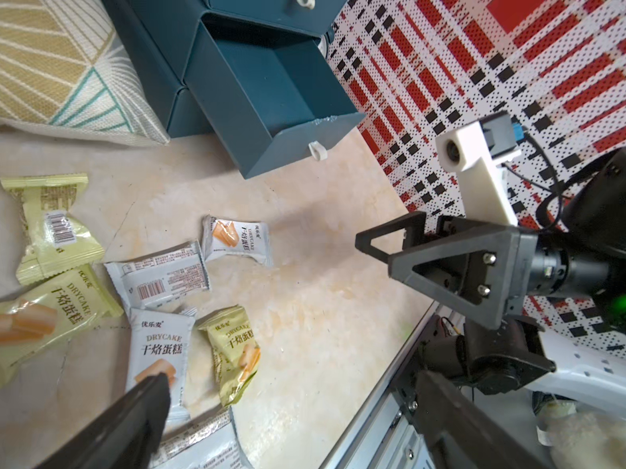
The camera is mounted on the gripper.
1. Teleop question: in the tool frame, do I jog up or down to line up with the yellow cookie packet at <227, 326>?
down
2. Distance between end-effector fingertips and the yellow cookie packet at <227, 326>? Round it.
7 inches
